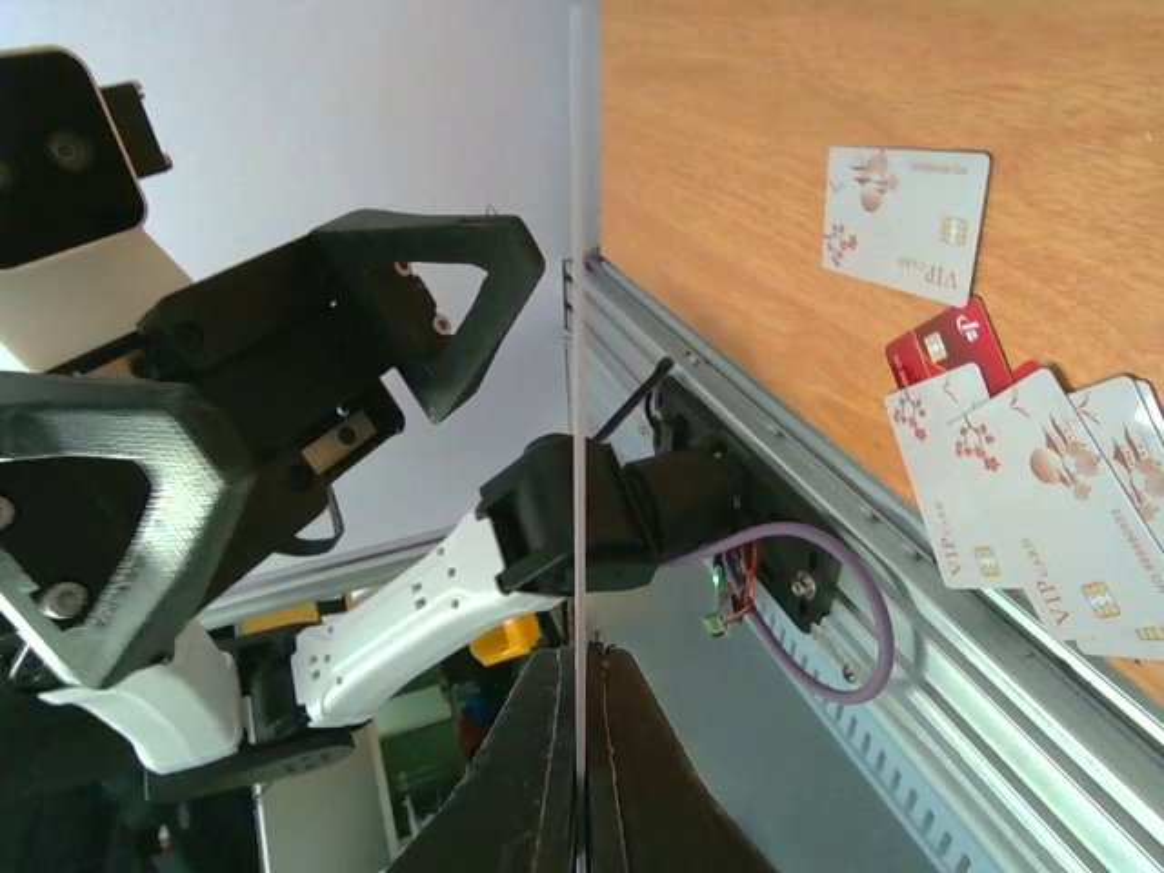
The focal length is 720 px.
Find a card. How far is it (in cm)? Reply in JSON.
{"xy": [903, 208], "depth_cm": 28.1}
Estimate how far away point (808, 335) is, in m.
0.357
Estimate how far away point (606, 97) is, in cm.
51.9
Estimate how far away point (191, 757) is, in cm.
42.2
